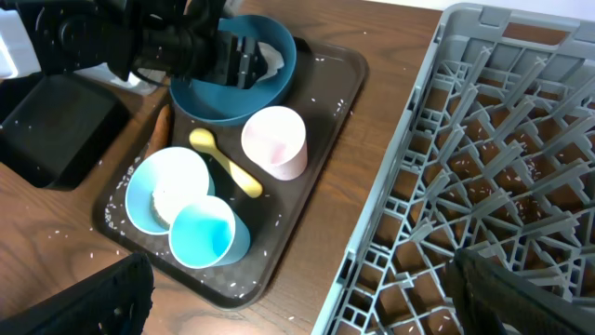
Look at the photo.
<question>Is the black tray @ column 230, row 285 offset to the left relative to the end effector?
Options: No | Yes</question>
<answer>Yes</answer>
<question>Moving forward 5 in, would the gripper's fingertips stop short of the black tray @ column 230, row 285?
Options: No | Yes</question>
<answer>Yes</answer>
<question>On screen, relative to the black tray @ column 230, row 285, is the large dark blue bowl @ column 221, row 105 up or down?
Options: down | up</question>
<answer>up</answer>
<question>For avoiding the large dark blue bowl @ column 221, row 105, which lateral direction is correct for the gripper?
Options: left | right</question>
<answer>right</answer>
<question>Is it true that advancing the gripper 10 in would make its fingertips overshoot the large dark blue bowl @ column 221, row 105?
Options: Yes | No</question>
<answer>No</answer>
